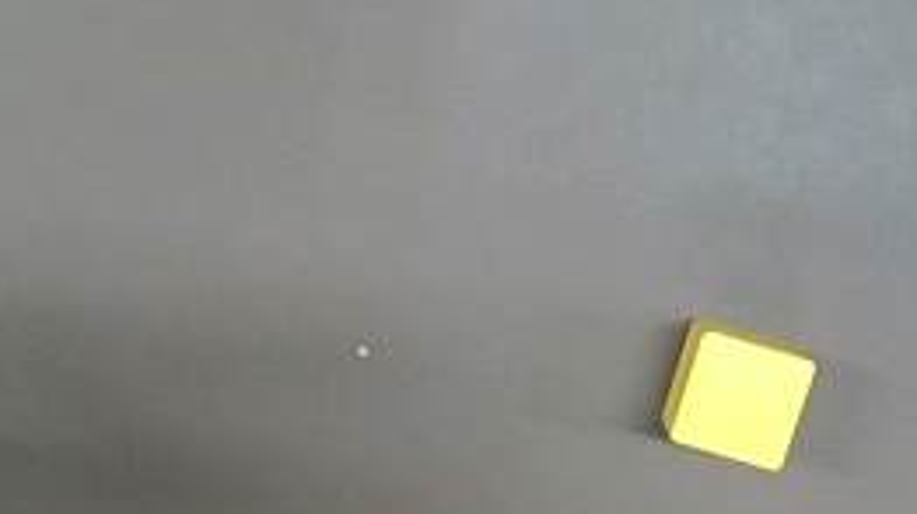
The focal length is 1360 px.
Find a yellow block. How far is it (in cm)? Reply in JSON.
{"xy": [736, 389], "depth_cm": 56.6}
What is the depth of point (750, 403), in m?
0.567
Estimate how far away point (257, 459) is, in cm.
62.8
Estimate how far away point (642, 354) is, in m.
0.614
